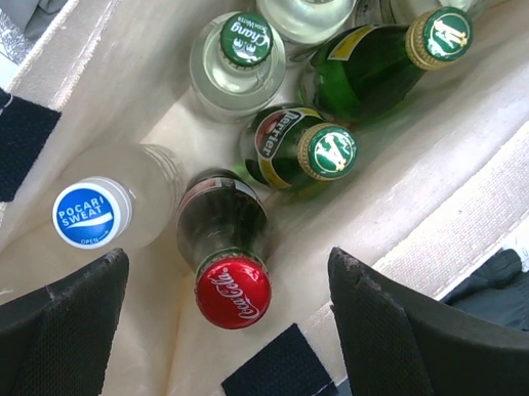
[request] Should the green bottle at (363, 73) go down or up in the frame in order to reach the canvas bag at (449, 175)?
[reply] down
[request] Can you tell me whether moving the gripper 0.58in forward would leave its fingertips short of the canvas bag at (449, 175)? Answer yes or no.
[reply] yes
[request] Is the gripper on the left-hand side of the canvas bag at (449, 175)? Answer yes or no.
[reply] yes
[request] To open up space between the gripper and the green bottle, which way should the gripper move sideways?
[reply] left
[request] Is the green bottle closer to the camera than the canvas bag at (449, 175)? Answer closer if so, farther if not.
[reply] farther
